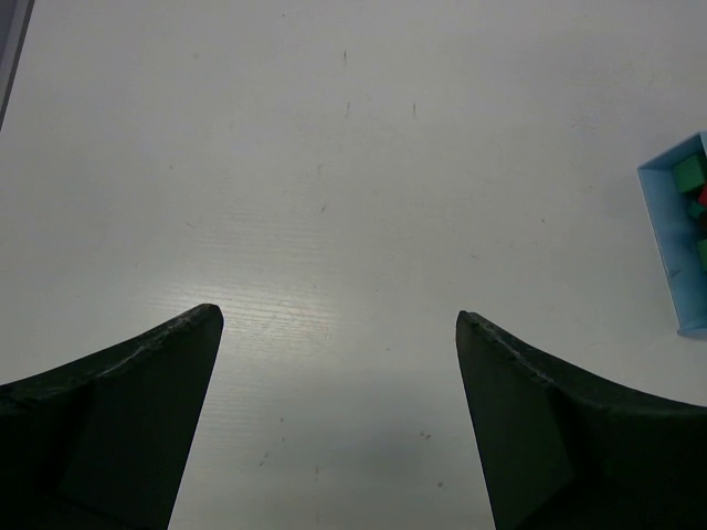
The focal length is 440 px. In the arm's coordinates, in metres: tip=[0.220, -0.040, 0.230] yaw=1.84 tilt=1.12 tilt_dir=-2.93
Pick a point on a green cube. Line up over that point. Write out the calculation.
Green cube: at (688, 171)
Where the gripper would land: (318, 350)
Error right in the picture ≈ 0.341 m
Error up in the picture ≈ 0.166 m
Picture right, in the arm's axes = (cos(yaw), sin(yaw)) = (cos(1.84), sin(1.84)) = (-0.266, 0.964)
Picture up, in the arm's axes = (-sin(yaw), cos(yaw)) = (-0.964, -0.266)
Move = error right × picture right + error up × picture up = 0.341 × (-0.266, 0.964) + 0.166 × (-0.964, -0.266) = (-0.251, 0.285) m
Goal = tip + move = (0.220, -0.040) + (-0.251, 0.285) = (-0.031, 0.245) m
Distance to move = √((-0.251)² + 0.285²) = 0.380 m
Lined up before moving (within 0.02 m)? 0.380 ≥ 0.02, so no
